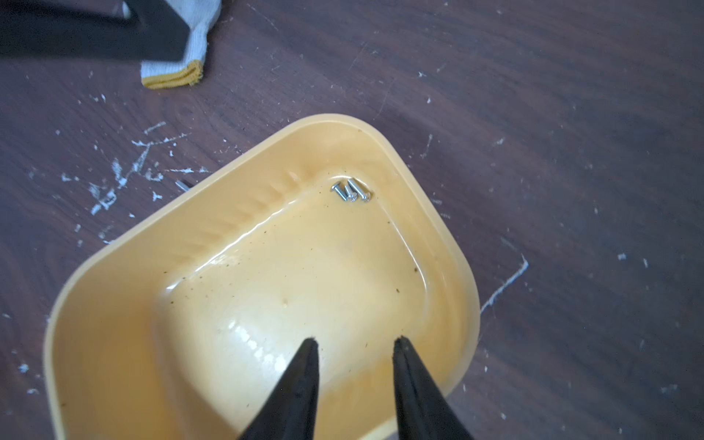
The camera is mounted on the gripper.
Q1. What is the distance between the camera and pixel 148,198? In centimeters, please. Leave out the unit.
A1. 23.7

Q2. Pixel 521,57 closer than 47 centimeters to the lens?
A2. Yep.

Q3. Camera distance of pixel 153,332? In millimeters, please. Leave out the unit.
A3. 207

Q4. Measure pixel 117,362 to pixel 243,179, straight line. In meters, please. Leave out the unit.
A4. 0.155

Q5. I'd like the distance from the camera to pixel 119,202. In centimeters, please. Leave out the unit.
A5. 24.1

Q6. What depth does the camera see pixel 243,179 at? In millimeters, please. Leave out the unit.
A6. 168

